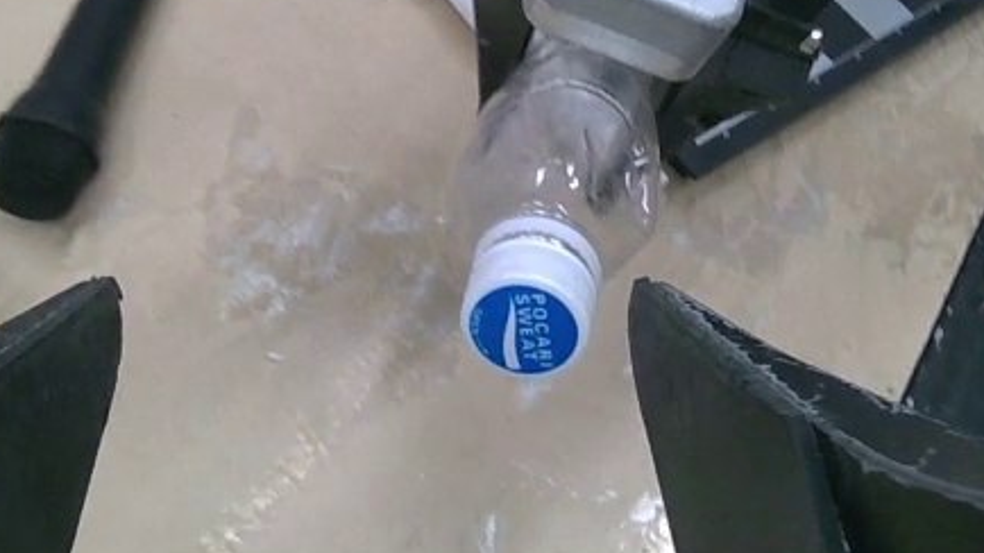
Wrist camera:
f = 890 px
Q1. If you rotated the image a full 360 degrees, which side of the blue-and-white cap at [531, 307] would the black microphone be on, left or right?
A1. left

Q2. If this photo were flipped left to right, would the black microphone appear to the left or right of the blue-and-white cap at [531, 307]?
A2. right

